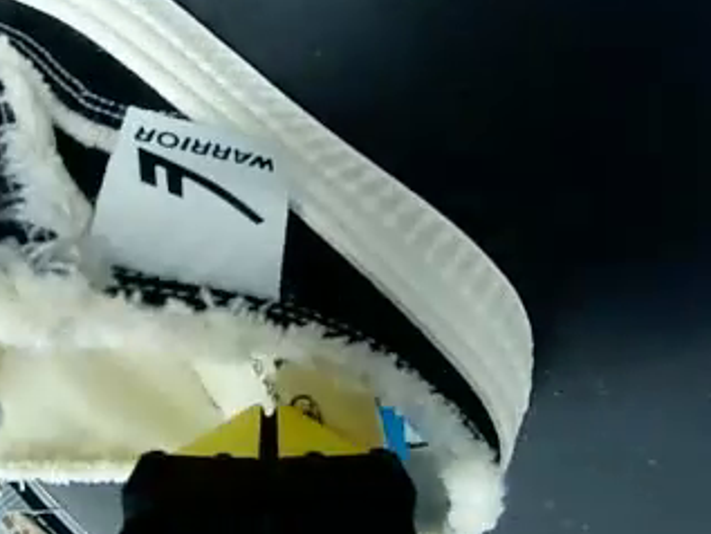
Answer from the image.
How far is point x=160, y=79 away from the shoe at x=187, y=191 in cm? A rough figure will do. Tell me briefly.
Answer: Close to 4 cm.
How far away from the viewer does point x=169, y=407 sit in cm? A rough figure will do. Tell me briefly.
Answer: Maybe 11 cm.
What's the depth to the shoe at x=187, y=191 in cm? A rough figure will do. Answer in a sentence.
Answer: I'd estimate 8 cm.
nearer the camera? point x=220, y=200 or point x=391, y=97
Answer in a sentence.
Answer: Point x=220, y=200 is closer to the camera.
